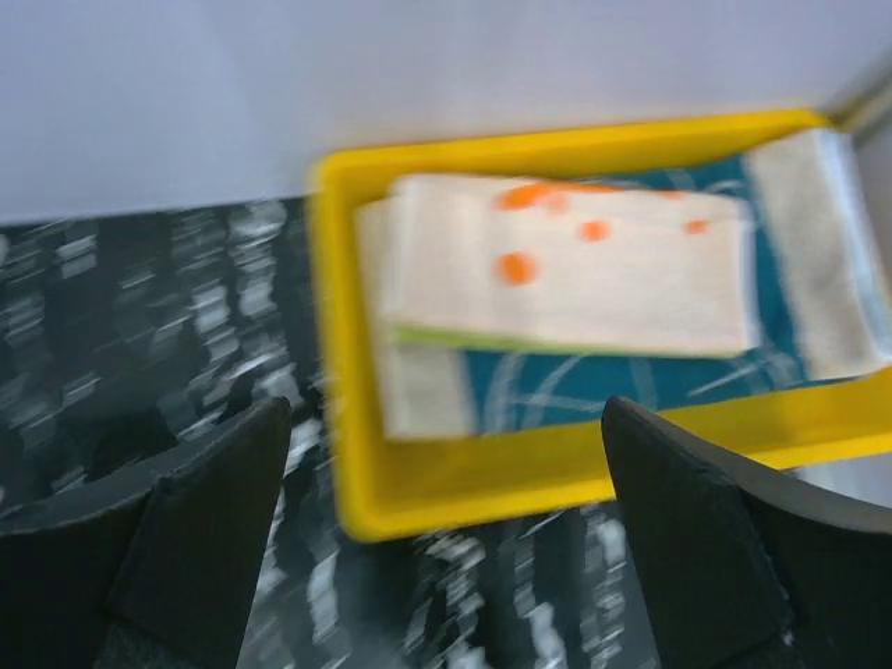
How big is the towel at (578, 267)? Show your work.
Real span ≈ 24.7 cm
Endpoints: (391, 258), (751, 276)
Apparent span = √((751 - 391)² + (276 - 258)²) = 360 px
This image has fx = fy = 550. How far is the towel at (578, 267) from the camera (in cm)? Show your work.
Depth = focal length × real span / apparent span = 550 × 24.7 / 360 = 37.7 cm
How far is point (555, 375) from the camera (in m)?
0.372
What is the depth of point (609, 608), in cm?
36.4
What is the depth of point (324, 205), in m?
0.360
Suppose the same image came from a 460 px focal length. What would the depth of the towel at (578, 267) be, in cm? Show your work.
Depth = focal length × real span / apparent span = 460 × 24.7 / 360 = 31.6 cm
